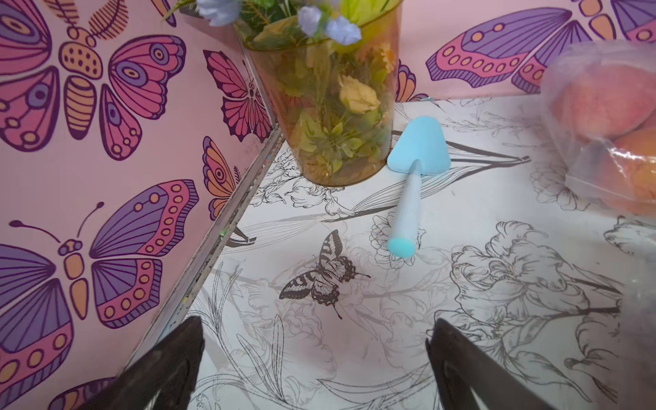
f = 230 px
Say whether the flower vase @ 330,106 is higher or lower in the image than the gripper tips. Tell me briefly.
In the image, the flower vase @ 330,106 appears higher than the gripper tips.

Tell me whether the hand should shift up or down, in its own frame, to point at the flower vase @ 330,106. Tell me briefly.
It's up.

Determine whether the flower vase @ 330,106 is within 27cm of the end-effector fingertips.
Yes.

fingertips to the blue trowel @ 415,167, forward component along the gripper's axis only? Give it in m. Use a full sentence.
Measured along the approach axis, the fingertips are short of the blue trowel @ 415,167 by 0.20m.

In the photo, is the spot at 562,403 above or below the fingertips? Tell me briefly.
In the photo, the spot at 562,403 is below the fingertips.

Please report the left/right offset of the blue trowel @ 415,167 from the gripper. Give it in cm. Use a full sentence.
With respect to the gripper tips, the lateral displacement of the blue trowel @ 415,167 is 12cm to the right.

